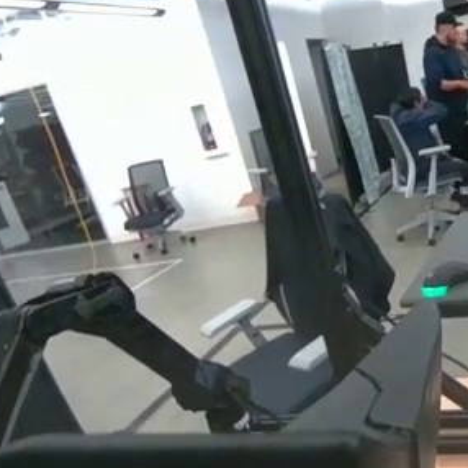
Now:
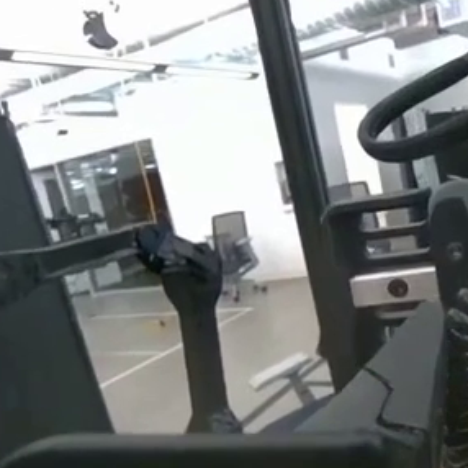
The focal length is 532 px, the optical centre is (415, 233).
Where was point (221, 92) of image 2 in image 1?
[123, 31]
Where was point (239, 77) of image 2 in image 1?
[143, 14]
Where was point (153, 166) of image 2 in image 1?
[48, 114]
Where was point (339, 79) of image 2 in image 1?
hidden
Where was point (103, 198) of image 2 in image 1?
out of view
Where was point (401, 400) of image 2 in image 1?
on the gripper
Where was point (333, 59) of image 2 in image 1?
out of view
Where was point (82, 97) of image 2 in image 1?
out of view
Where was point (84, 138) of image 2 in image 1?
out of view
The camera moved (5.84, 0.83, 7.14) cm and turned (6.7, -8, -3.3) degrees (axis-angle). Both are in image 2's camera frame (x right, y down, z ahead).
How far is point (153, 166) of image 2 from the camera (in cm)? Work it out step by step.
In image 1: (48, 114)
Lens distortion: small
Corrected for the turn = (48, 114) rotated by (-6.7, 8, 3.3) degrees = (159, 168)
Shift in x = 159 − 153 = 6 px, too small to triangulate
Depth ≈ 535.8 cm
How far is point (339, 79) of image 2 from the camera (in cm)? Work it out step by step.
In image 1: hidden, so can't triangulate
Depth ≈ 552.4 cm
